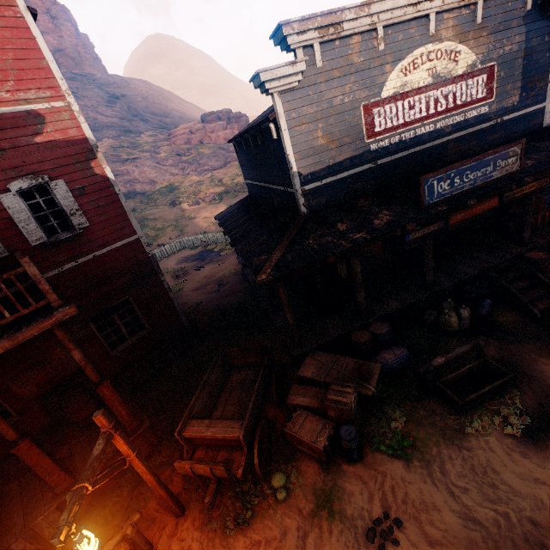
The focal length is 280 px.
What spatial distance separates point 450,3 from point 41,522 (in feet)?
53.6

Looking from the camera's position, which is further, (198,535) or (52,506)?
(52,506)

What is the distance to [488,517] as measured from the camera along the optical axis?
471 centimetres

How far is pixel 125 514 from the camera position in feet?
20.7

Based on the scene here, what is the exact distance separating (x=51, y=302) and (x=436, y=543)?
26.9ft

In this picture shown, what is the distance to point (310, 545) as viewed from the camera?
16.4 feet

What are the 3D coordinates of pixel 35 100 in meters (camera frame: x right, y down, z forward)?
(-6.27, -4.56, 7.20)

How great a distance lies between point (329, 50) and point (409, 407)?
30.9ft

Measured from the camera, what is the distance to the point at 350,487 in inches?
222

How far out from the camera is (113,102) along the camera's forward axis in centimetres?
5969

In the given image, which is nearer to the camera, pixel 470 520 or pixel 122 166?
pixel 470 520

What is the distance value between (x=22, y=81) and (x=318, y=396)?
1097 cm

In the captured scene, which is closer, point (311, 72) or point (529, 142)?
point (311, 72)

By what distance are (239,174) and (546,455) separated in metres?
39.1

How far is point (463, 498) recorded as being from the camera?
501 cm

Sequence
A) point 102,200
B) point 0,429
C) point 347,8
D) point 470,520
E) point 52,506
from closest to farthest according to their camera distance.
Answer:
point 470,520
point 0,429
point 52,506
point 347,8
point 102,200

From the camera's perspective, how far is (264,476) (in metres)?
5.93

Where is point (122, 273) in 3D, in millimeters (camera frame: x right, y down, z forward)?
(-5083, -43, 9164)

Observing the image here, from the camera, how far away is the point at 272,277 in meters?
6.59

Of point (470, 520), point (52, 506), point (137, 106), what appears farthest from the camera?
point (137, 106)

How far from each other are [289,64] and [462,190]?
18.8 ft

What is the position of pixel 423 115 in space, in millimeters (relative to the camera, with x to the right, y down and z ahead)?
(4696, -5050, 8711)

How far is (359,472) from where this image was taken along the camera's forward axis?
583 centimetres
